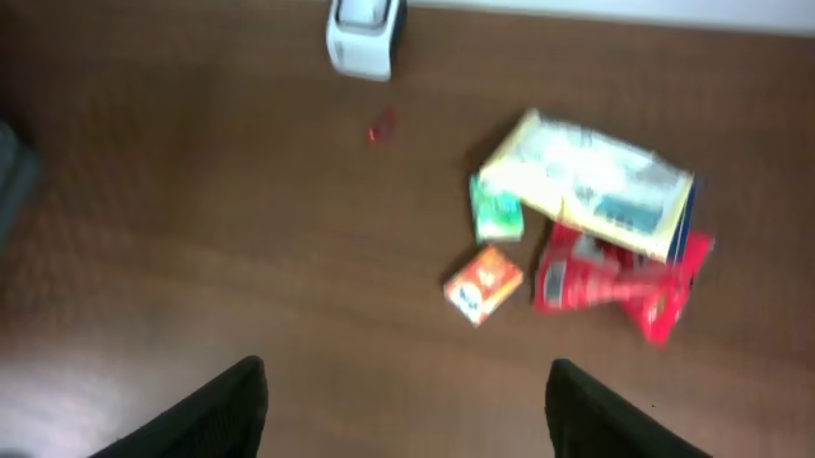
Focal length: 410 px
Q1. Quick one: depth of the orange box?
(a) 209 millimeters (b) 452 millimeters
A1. (b)

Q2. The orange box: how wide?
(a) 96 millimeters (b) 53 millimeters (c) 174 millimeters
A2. (b)

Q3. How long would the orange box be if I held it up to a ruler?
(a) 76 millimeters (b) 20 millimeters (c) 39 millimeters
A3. (a)

